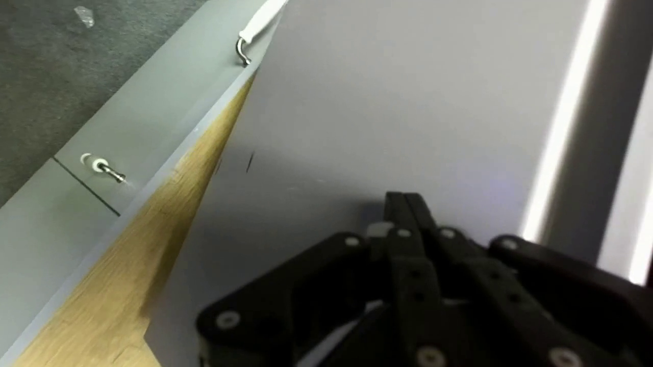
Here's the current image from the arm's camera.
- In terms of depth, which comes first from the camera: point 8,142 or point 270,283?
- point 270,283
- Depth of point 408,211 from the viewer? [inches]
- 5.7 inches
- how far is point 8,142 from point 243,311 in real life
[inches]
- 45.1 inches
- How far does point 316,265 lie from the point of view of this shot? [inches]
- 4.3 inches
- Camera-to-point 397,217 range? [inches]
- 5.6 inches
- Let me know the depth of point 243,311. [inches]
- 3.6 inches
